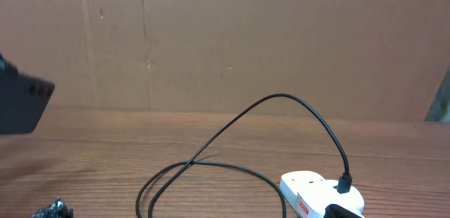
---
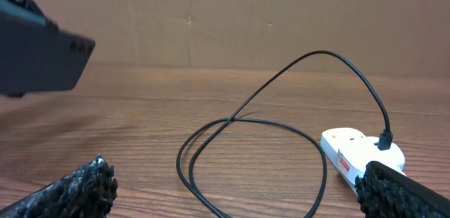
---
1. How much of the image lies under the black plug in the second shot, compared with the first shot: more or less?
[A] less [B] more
B
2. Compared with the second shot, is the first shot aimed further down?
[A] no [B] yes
A
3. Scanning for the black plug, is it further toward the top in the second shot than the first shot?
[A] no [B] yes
B
